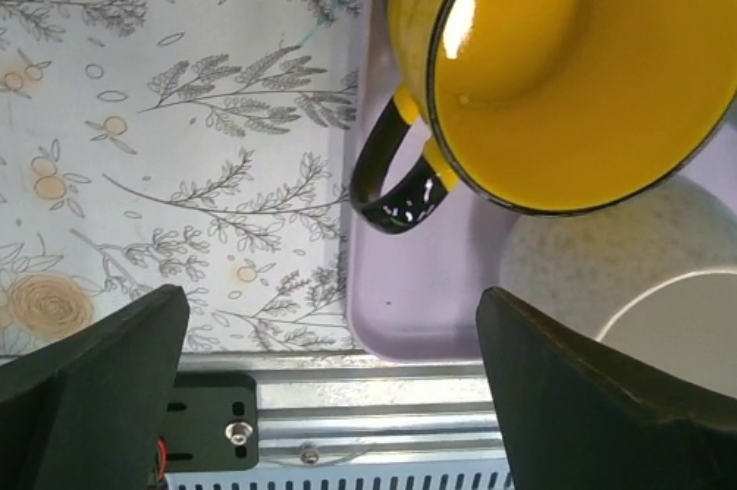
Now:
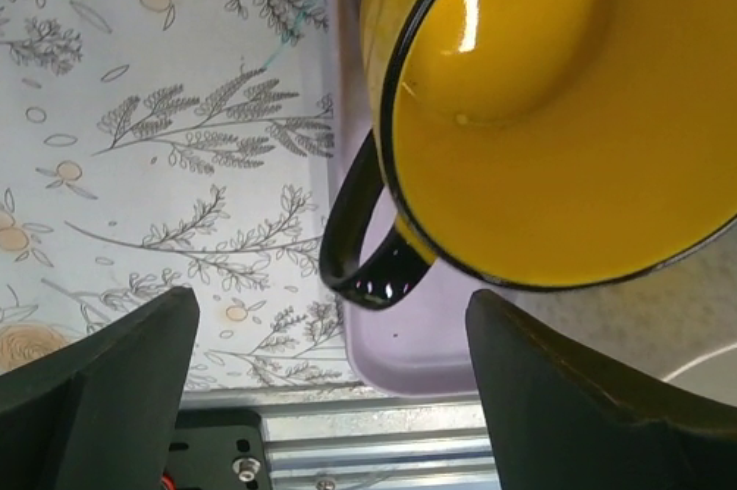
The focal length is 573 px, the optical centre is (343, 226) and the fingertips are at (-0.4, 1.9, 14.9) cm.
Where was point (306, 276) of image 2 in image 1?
[314, 240]
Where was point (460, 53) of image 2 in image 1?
[466, 44]
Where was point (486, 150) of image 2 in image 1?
[486, 121]
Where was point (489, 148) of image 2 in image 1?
[489, 121]
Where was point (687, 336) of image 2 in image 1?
[646, 270]
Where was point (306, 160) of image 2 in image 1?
[326, 131]
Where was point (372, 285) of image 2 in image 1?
[397, 209]
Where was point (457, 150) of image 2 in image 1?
[465, 121]
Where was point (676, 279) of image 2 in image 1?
[637, 228]
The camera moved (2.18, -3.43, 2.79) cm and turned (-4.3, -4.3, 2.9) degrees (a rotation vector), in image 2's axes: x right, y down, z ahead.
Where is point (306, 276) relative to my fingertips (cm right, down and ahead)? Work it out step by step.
Match in image 1: (314, 240)
Lens distortion: small
Corrected for the turn = (314, 240) rotated by (4.3, 4.3, -2.9) degrees = (357, 197)
Parallax in y = 197 - 276 = -79 px
Pixels from centre = 197 - 226 = -29 px
Depth = (focal length * move down - pixels from centre * move ahead) / parallax = (573 * (-3.43) - (-29) * 2.79) / (-79) = (-1965.39 - (-80.91)) / (-79) = -1884.48 / (-79) = 23.9 cm
Right of the camera = (x - centre x) * depth / focal length = (306 - 343) * 23.9 / 573 = -1.5 cm
Down from the camera = (y - centre y) * depth / focal length = (276 - 226) * 23.9 / 573 = 2.1 cm
Offset = (right, down, depth) - fingertips = (-1.5, 2.1, 23.9) - (-0.4, 1.9, 14.9) = (-1.1, 0.2, 9.0) cm
If I closed now, would that point be between the fingertips? no
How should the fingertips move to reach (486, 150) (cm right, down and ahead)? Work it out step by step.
Match in image 1: (486, 121)
Lens distortion: small
Corrected for the turn = (486, 121) rotated by (4.3, 4.3, -2.9) degrees = (529, 64)
Parallax in y = 64 - 150 = -86 px
Pixels from centre = 64 - 226 = -162 px
Depth = (focal length * move down - pixels from centre * move ahead) / parallax = (573 * (-3.43) - (-162) * 2.79) / (-86) = (-1965.39 - (-451.98)) / (-86) = -1513.41 / (-86) = 17.6 cm
Right of the camera = (x - centre x) * depth / focal length = (486 - 343) * 17.6 / 573 = 4.4 cm
Down from the camera = (y - centre y) * depth / focal length = (150 - 226) * 17.6 / 573 = -2.3 cm
Offset = (right, down, depth) - fingertips = (4.4, -2.3, 17.6) - (-0.4, 1.9, 14.9) = (4.8, -4.2, 2.7) cm
If I closed now, would that point be between the fingertips? no
